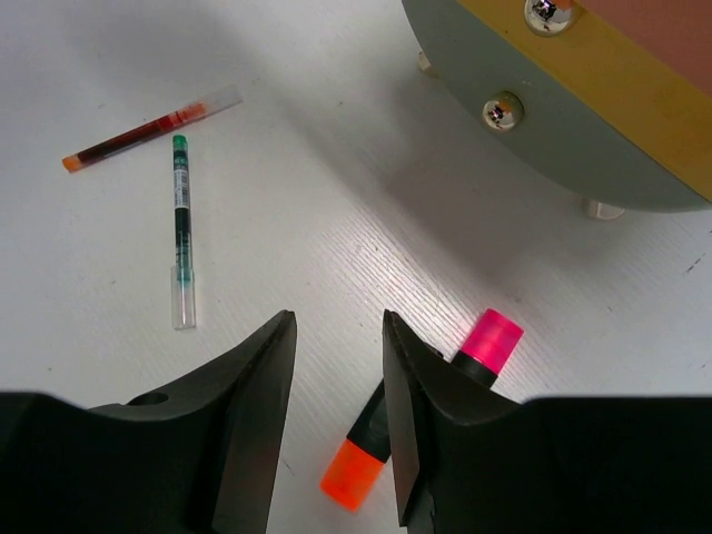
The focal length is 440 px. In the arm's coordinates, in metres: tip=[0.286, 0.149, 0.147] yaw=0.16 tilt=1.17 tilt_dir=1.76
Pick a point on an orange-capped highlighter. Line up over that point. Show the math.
Orange-capped highlighter: pixel (364, 453)
Spot straight below the gripper: (358, 357)
Error right in the image ~ 0.004 m
Error up in the image ~ -0.056 m
Image right, in the arm's axes = (cos(yaw), sin(yaw)) = (cos(0.16), sin(0.16)) = (0.987, 0.159)
Image up, in the arm's axes = (-sin(yaw), cos(yaw)) = (-0.159, 0.987)
Move = error right * image right + error up * image up = 0.004 * (0.987, 0.159) + (-0.056) * (-0.159, 0.987) = (0.013, -0.055) m
Target = tip + move = (0.286, 0.149) + (0.013, -0.055) = (0.299, 0.094) m
Length of the move = sqrt(0.013**2 + (-0.055)**2) = 0.057 m
Lined up to begin with (within 0.02 m)? 0.057 >= 0.02, so no
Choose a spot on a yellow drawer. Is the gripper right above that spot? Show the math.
Yellow drawer: pixel (643, 99)
Spot straight below the gripper: (358, 357)
Error right in the image ~ 0.121 m
Error up in the image ~ 0.092 m
Image right, in the arm's axes = (cos(yaw), sin(yaw)) = (cos(0.16), sin(0.16)) = (0.987, 0.159)
Image up, in the arm's axes = (-sin(yaw), cos(yaw)) = (-0.159, 0.987)
Move = error right * image right + error up * image up = 0.121 * (0.987, 0.159) + 0.092 * (-0.159, 0.987) = (0.105, 0.110) m
Target = tip + move = (0.286, 0.149) + (0.105, 0.110) = (0.391, 0.259) m
Length of the move = sqrt(0.105**2 + 0.110**2) = 0.152 m
Lined up (within 0.02 m)? 0.152 >= 0.02, so no
